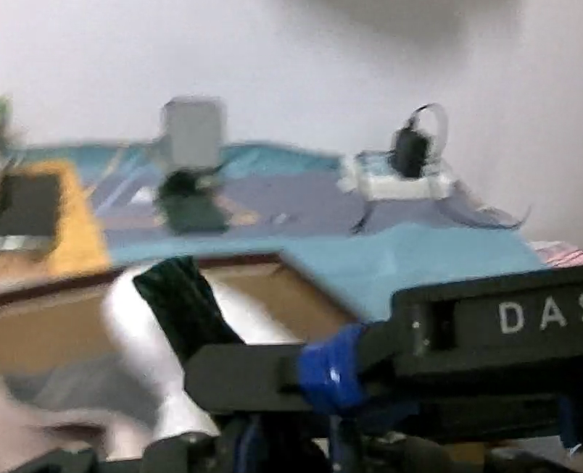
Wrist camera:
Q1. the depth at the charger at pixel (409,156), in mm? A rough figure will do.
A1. approximately 730 mm

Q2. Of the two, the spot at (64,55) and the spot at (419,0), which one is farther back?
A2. the spot at (419,0)

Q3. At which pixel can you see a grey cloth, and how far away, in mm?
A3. (92,388), 241 mm

